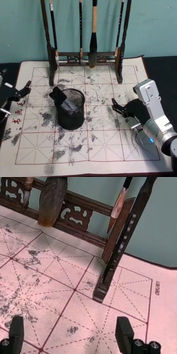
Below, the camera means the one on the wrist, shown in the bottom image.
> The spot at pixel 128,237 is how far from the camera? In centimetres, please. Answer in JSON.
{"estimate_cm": 28.8}
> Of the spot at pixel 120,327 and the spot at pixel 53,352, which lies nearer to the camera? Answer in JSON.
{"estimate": "spot at pixel 120,327"}
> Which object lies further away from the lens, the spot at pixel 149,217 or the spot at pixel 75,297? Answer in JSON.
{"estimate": "spot at pixel 149,217"}
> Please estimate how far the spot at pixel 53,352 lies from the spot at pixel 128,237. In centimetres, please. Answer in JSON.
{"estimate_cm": 15.7}
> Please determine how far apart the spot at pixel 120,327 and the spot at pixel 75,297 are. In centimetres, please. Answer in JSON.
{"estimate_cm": 14.8}
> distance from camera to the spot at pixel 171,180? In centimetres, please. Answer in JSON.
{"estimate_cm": 36.1}
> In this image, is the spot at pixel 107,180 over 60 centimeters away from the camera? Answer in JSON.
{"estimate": false}
